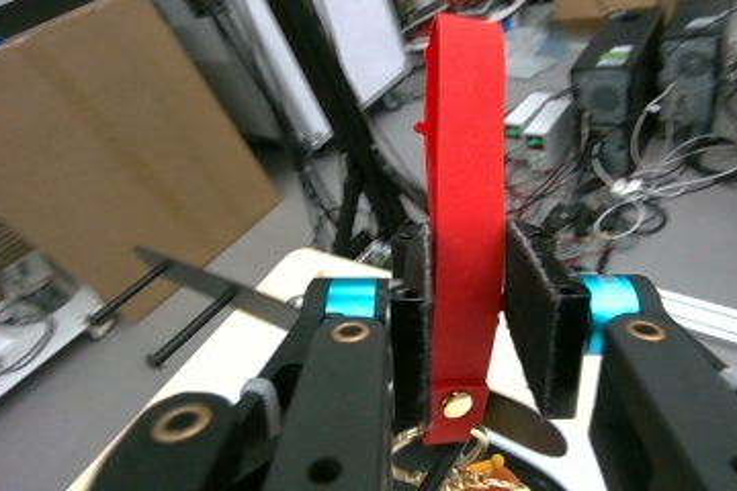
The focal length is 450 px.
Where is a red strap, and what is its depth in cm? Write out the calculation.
Location: (463, 107)
Endpoints: (432, 230), (504, 230)
Span in pixels = 504 − 432 = 72 px
Real span ≈ 1.6 cm
Depth = focal length × real span ÷ span in pixels = 450 × 1.6 ÷ 72 = 10.0 cm
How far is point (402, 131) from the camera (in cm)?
194.3
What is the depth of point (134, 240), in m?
1.490
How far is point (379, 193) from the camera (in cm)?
125.9
